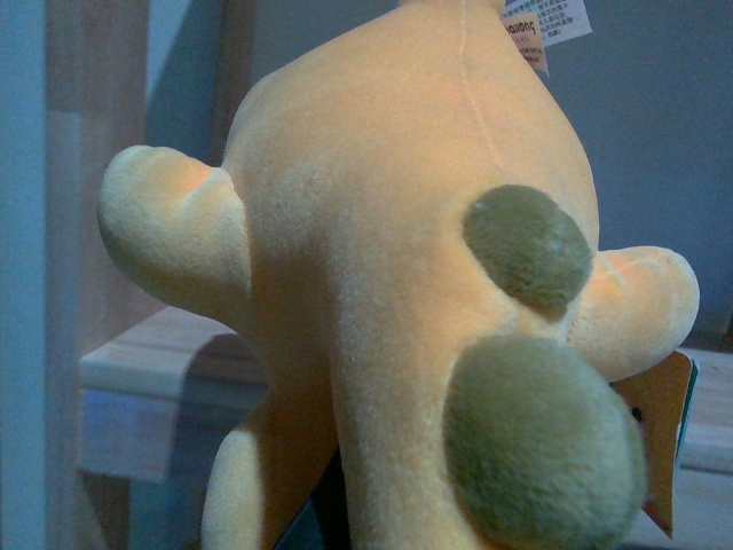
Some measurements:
In camera coordinates, pixel x=451, y=199 has a depth of 6.9 cm.
In this image, the depth of pixel x=396, y=79 is roughly 10.3 cm.
The range from the camera to pixel x=428, y=244 is 6.5 cm.
Pixel x=430, y=262 lies at a distance from pixel x=584, y=251 of about 2.1 cm.
